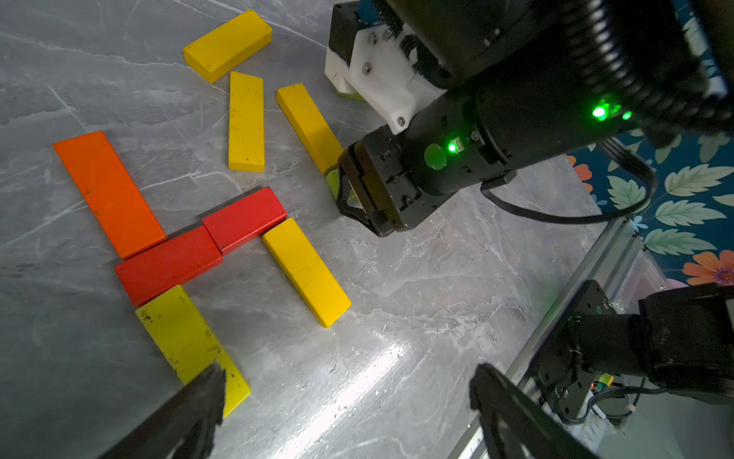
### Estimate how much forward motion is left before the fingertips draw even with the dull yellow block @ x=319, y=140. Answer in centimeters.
21.0 centimeters.

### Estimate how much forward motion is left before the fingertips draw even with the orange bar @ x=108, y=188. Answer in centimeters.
11.2 centimeters.

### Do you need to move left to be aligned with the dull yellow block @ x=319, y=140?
Yes.

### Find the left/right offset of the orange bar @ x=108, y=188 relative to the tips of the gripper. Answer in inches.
Left by 6.8 inches.

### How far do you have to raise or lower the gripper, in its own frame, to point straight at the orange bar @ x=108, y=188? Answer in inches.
Up by 1.2 inches.

